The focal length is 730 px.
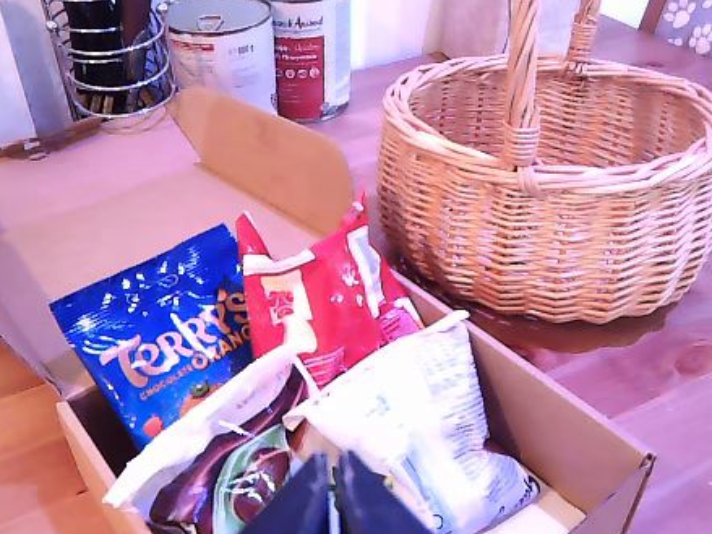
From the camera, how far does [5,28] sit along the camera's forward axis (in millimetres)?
573

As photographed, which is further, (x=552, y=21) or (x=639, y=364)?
(x=552, y=21)

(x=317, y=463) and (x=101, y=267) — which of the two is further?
(x=101, y=267)

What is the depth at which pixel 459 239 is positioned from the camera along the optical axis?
1.510ft

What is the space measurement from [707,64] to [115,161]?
64.6 cm

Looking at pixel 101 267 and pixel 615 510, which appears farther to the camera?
pixel 101 267

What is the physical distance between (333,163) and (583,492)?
23.4 cm

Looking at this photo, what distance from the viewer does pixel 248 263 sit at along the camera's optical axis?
1.186ft

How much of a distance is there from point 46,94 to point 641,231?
1.691 ft

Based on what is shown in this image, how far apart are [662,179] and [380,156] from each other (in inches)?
7.16

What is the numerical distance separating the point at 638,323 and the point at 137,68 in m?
0.420

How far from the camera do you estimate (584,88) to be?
547mm

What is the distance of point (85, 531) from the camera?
36.1cm

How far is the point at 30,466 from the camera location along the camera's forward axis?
39.2 centimetres

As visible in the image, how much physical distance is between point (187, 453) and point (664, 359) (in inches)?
12.25

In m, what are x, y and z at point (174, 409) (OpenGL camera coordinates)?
(-0.090, -0.071, -0.357)

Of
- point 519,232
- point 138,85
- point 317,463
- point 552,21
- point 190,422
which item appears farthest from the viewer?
point 552,21

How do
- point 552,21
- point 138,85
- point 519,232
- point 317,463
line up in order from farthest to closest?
1. point 552,21
2. point 138,85
3. point 519,232
4. point 317,463

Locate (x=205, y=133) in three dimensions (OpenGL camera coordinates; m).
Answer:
(-0.114, 0.100, -0.557)

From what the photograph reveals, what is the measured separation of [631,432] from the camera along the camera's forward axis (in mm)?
424

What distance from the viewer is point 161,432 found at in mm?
352

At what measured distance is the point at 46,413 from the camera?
1.388 ft

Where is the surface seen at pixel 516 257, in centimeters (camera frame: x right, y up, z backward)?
(9.5, 0.5, -44.6)
